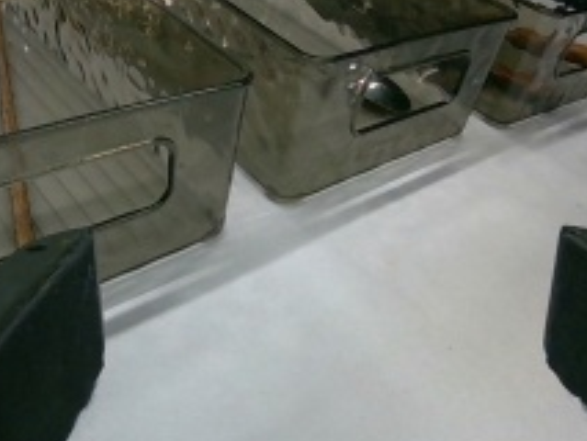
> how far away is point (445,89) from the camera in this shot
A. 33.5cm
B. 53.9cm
A. 33.5cm
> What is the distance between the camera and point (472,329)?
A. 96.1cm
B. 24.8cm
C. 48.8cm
B. 24.8cm
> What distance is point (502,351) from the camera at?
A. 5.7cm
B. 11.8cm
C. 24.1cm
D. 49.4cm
C. 24.1cm
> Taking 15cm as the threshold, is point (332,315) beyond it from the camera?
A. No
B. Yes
B. Yes
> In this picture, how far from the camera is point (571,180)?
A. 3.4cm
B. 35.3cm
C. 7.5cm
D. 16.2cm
B. 35.3cm
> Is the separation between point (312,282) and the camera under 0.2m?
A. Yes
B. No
B. No
